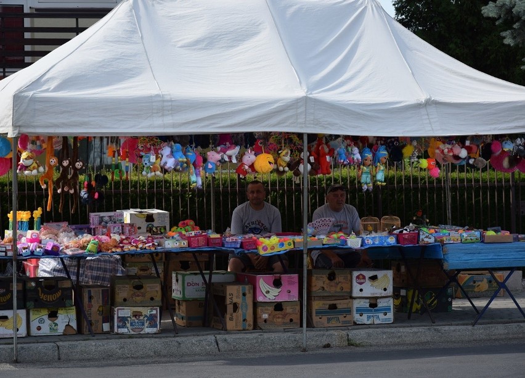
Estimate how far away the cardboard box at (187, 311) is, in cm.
1655.4
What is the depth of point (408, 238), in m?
16.421
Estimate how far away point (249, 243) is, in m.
15.686
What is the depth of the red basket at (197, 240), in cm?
1545.0
